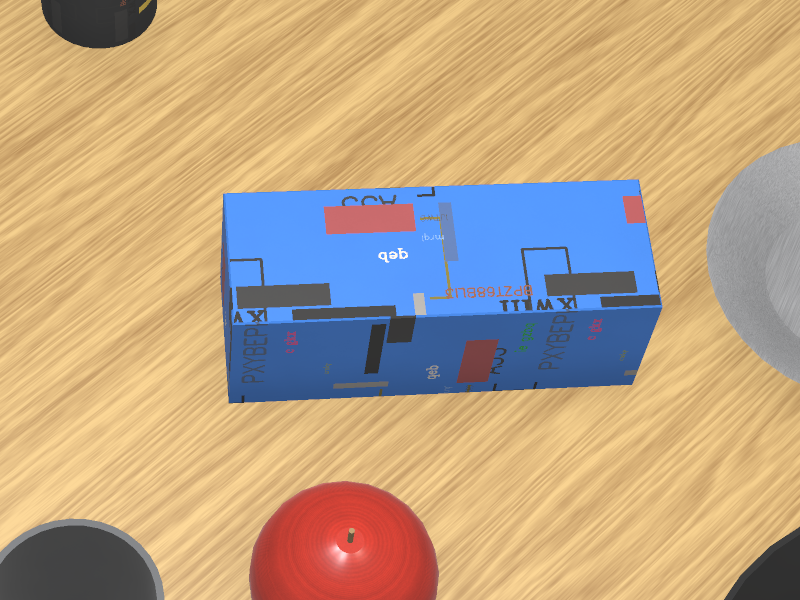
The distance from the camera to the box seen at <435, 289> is 38.4in.
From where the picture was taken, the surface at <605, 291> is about 38.7in away.
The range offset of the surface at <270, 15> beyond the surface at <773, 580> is 6.9in.
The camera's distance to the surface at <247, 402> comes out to 40.3in.
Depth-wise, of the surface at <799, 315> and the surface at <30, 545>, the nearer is the surface at <30, 545>.
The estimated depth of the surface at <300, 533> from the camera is 36.0in.
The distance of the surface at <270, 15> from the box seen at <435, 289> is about 9.4in.
